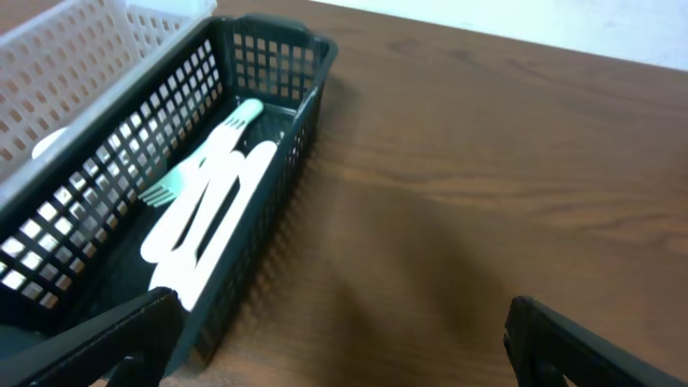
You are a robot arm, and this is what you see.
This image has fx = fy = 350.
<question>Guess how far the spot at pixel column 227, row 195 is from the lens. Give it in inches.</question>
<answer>11.4</answer>
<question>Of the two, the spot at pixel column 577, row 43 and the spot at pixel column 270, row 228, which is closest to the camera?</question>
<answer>spot at pixel column 270, row 228</answer>
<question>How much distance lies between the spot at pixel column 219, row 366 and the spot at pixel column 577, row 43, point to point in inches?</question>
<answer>24.2</answer>
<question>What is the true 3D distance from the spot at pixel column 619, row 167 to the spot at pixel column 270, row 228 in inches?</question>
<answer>14.6</answer>
